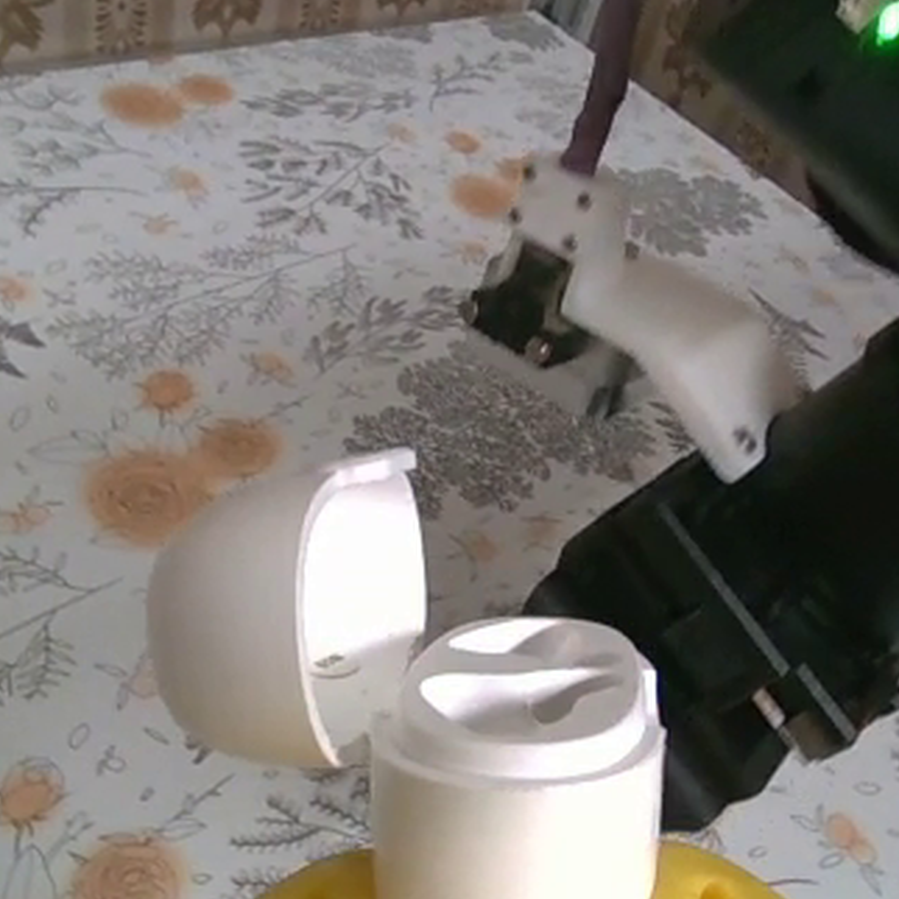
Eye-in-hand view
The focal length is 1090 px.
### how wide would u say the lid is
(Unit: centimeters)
2.0 cm

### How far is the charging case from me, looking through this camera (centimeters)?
6.9 cm

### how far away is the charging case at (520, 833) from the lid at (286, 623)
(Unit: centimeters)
2.0 cm

